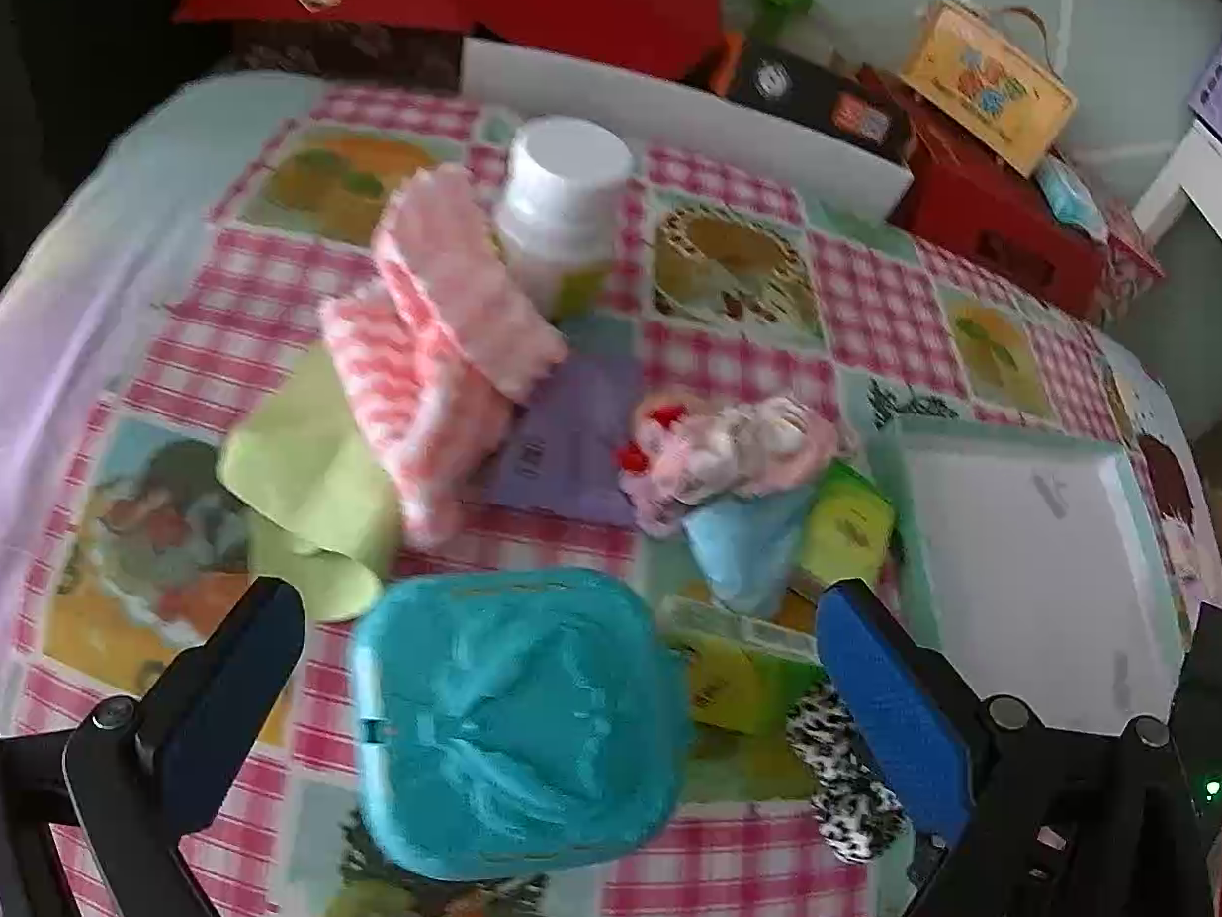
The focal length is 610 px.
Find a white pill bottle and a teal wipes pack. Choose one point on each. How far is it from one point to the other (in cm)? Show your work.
White pill bottle: at (565, 206), depth ≈ 23.9 cm
Teal wipes pack: at (515, 720), depth ≈ 13.3 cm
Difference across the image ≈ 15.9 cm
Depth difference = 23.9 − 13.3 = 10.6 cm
Straight-line distance = √(difference across the image² + depth difference²) = √(15.9² + 10.6²) = 19.1 cm
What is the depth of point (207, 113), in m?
0.361
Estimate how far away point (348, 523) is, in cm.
21.5
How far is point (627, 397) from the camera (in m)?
0.288
